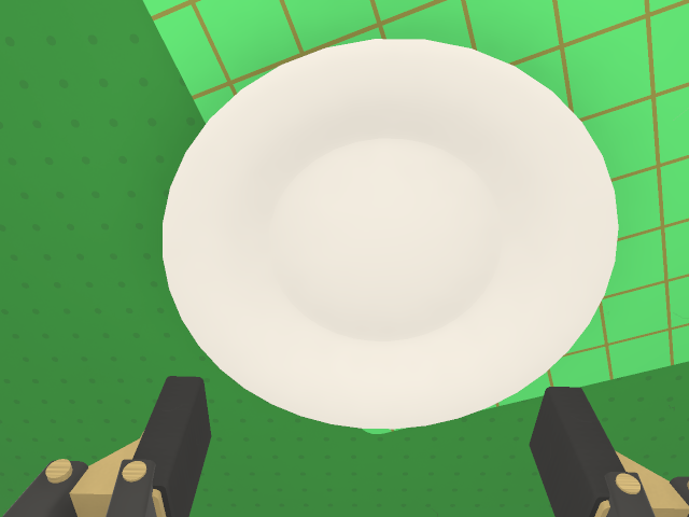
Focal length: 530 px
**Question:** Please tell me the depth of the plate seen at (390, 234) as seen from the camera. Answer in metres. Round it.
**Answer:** 0.21 m

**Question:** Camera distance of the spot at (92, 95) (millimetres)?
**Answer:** 190 mm

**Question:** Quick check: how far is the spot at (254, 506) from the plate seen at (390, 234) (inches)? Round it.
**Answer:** 8 in

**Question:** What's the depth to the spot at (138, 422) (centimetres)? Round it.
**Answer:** 28 cm

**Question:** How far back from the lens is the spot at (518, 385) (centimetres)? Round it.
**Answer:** 23 cm

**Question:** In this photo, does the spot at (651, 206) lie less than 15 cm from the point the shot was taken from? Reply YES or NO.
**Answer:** NO

